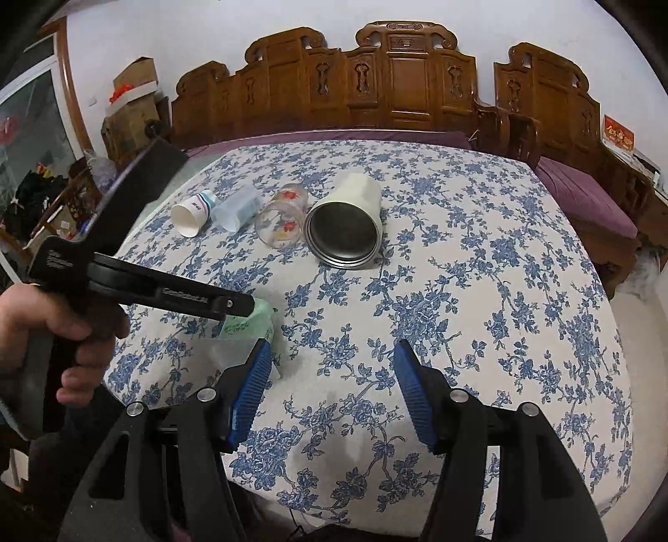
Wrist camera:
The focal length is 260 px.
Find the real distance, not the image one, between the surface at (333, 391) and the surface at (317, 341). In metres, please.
Approx. 0.057 m.

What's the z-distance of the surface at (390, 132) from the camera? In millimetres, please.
Approx. 1080 mm.

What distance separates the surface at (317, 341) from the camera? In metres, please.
Approx. 0.256 m.

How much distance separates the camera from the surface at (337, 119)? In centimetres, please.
Approx. 120.4 cm.

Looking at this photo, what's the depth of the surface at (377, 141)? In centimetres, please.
Approx. 65.9 cm.

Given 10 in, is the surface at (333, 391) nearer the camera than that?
Yes.

